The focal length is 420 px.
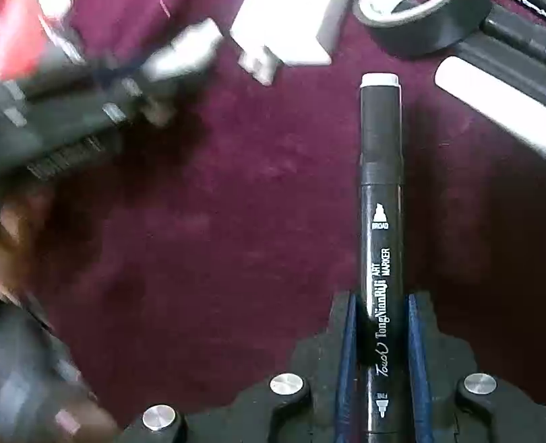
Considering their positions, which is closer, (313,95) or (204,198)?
(313,95)

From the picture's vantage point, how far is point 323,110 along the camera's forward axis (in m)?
0.178

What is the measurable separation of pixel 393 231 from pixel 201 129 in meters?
0.138

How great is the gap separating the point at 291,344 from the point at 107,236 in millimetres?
142

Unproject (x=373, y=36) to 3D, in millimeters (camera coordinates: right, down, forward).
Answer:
(39, -78, 157)

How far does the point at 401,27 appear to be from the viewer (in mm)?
137

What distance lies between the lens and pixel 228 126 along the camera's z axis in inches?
8.15

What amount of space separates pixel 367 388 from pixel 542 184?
9.1cm

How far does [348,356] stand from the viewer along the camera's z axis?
9.1 centimetres

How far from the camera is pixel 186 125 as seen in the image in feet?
0.738

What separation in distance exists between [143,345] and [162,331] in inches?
0.72

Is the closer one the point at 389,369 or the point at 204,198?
the point at 389,369

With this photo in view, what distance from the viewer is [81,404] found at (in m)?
0.231

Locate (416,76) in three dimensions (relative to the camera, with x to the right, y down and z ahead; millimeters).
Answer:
(58, -61, 157)

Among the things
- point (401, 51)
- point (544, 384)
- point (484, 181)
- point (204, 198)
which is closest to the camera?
point (544, 384)

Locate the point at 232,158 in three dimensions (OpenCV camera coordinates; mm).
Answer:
(-20, -30, 200)

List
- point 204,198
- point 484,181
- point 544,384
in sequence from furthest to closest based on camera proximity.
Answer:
point 204,198, point 484,181, point 544,384

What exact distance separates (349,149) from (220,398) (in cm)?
12.4

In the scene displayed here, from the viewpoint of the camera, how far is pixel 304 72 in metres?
0.189

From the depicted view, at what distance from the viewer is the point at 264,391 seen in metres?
0.081

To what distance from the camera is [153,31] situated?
274mm

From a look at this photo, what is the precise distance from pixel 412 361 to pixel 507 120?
3.53 inches

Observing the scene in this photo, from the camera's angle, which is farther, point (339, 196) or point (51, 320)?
point (51, 320)
